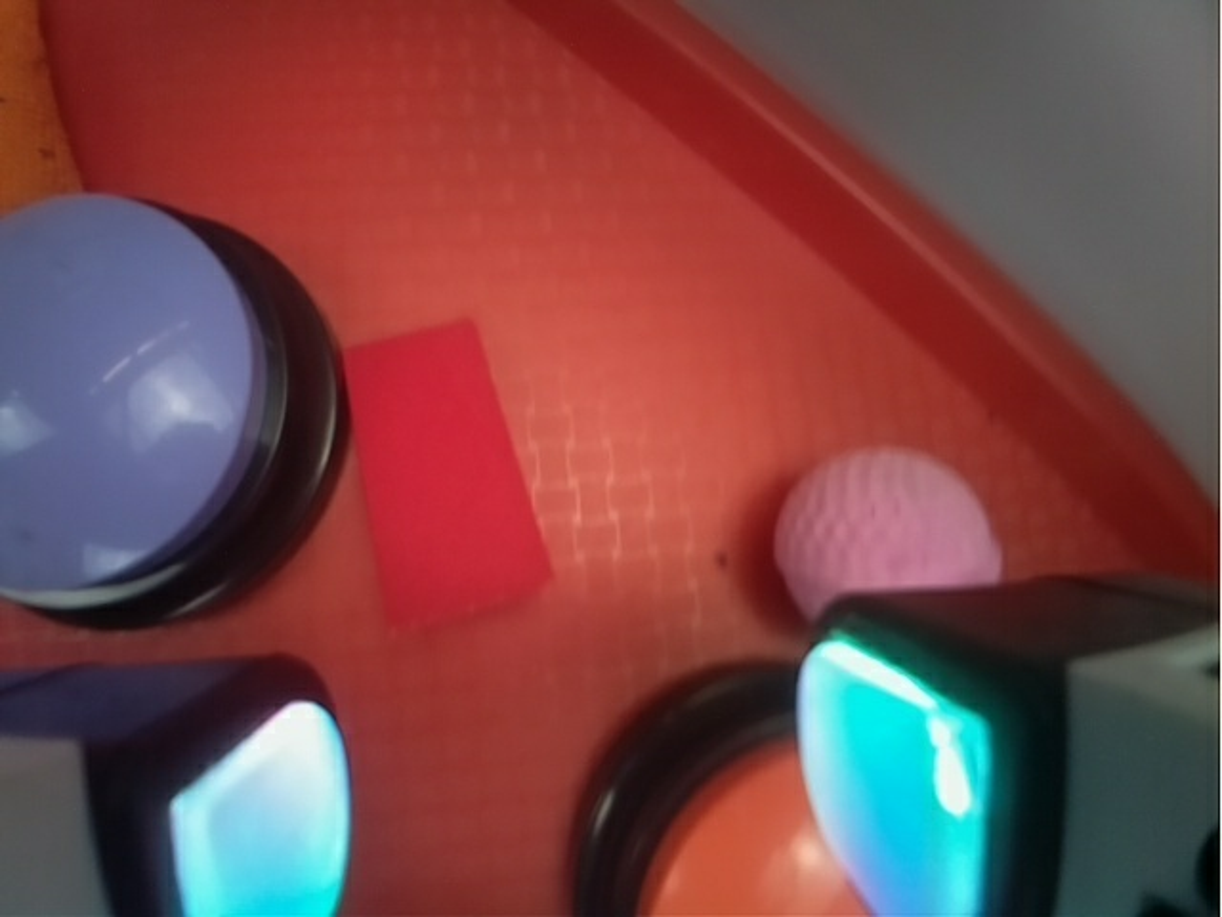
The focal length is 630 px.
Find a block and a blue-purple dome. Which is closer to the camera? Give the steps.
Block: at (443, 472), depth ≈ 12.1 cm
Blue-purple dome: at (115, 392), depth ≈ 9.7 cm
Compare the depths: 9.7 < 12.1
Closer: blue-purple dome
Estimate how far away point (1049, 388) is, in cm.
14.9
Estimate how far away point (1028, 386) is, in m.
0.152
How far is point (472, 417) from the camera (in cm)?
12.5
